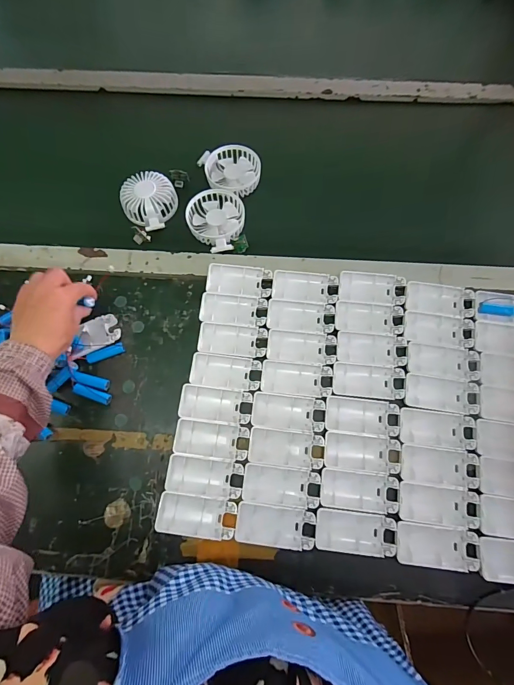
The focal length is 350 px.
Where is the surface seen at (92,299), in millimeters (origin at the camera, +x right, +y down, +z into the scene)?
(-221, -58, 469)

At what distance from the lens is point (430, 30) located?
0.851m

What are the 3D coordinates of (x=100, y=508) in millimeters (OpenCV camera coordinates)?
(-197, 209, 438)

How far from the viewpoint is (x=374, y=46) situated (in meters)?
0.919

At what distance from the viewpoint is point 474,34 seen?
2.655 feet

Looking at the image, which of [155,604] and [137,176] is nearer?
[155,604]

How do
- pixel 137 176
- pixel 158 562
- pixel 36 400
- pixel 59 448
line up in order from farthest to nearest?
pixel 137 176 → pixel 59 448 → pixel 158 562 → pixel 36 400

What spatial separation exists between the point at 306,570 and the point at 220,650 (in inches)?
9.29

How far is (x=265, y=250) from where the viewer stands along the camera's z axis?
36.21 inches

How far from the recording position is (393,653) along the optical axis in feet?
1.068

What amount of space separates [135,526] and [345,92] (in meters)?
0.788

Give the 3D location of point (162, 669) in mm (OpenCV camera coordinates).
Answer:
(-56, 193, 206)

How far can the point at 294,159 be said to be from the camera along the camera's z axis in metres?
0.783

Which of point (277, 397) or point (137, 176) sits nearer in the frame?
point (277, 397)

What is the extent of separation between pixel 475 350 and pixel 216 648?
0.449 metres

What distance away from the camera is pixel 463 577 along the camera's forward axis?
40.2cm

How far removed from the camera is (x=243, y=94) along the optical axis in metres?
0.657

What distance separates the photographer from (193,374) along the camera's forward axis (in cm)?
47.4

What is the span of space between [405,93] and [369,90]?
0.218 ft

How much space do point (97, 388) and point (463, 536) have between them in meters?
0.494

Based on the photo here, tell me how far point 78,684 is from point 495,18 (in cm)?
123.2

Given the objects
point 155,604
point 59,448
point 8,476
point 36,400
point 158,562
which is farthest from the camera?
point 59,448

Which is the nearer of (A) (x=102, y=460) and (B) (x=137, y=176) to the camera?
(A) (x=102, y=460)
